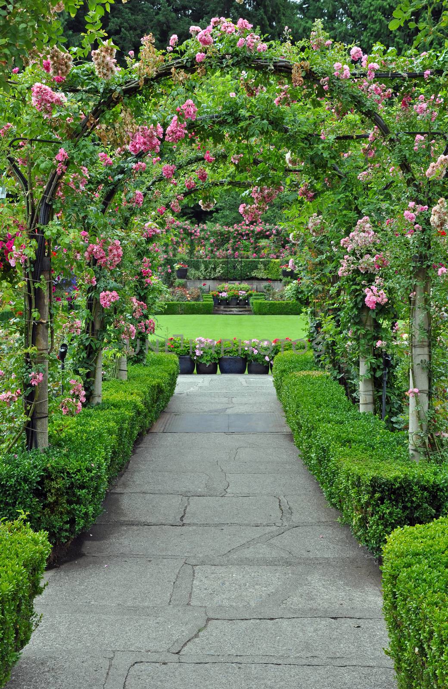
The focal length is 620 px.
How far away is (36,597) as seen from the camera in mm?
3586

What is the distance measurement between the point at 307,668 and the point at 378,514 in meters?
1.20

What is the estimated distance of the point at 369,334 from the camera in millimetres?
5934

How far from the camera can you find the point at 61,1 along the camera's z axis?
127 inches

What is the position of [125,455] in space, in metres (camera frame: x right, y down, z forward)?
(-0.96, 1.08, 6.02)

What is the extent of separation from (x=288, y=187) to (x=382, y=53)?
279 centimetres

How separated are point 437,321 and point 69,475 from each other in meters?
2.87

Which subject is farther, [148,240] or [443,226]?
[148,240]

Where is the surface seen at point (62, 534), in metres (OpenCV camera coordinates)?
(-1.05, 1.24, 4.03)

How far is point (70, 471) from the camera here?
4.00 metres

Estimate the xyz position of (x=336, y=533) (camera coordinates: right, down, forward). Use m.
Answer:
(0.83, 1.39, 4.54)

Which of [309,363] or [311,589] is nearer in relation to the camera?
[311,589]

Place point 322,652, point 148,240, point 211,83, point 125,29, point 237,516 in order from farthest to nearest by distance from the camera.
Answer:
1. point 125,29
2. point 148,240
3. point 211,83
4. point 237,516
5. point 322,652

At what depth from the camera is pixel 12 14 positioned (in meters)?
2.57

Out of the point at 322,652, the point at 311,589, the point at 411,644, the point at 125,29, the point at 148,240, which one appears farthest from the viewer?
the point at 125,29

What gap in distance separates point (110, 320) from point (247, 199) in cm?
251

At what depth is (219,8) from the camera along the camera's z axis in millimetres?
28828

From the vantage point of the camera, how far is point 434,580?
7.70ft

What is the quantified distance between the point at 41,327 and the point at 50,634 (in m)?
2.09

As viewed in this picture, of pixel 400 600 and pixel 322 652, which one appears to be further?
pixel 322 652

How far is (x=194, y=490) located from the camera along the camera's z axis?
5.46 metres

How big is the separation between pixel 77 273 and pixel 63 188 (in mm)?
735

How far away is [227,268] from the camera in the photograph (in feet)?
93.5
